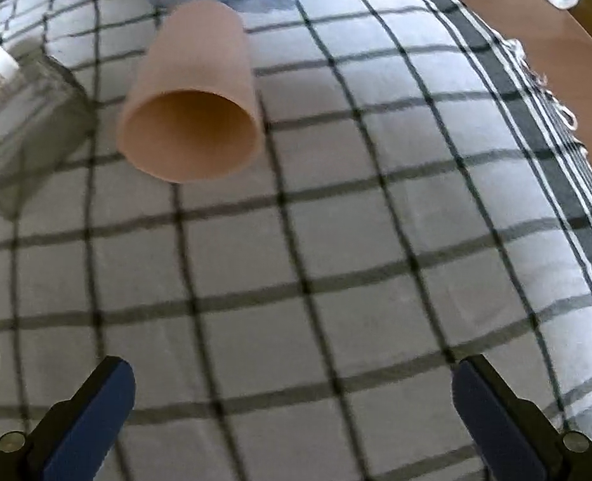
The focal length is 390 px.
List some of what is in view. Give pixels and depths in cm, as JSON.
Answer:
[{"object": "pink cup", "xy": [193, 100], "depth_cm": 23.3}]

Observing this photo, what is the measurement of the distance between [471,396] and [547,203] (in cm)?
19.3

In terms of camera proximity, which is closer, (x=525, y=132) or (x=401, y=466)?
(x=401, y=466)

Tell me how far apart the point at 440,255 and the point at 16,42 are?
43.6 centimetres

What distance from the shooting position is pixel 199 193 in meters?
0.22

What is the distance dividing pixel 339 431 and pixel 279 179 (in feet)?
0.46

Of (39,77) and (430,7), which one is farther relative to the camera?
(430,7)

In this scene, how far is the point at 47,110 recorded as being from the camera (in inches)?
7.40

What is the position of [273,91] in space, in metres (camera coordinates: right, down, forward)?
(-0.015, -0.102, 0.254)

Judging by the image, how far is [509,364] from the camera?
0.606ft

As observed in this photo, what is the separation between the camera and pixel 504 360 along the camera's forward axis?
0.19 meters

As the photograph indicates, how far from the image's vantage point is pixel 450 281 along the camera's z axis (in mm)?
204

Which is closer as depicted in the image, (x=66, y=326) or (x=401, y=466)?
(x=401, y=466)

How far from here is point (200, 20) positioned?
0.650 ft

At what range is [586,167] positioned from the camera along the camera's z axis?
0.767ft

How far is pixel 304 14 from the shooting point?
0.29m

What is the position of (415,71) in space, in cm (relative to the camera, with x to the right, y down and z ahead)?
(9.0, -12.7, 26.5)

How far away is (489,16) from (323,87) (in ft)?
0.74
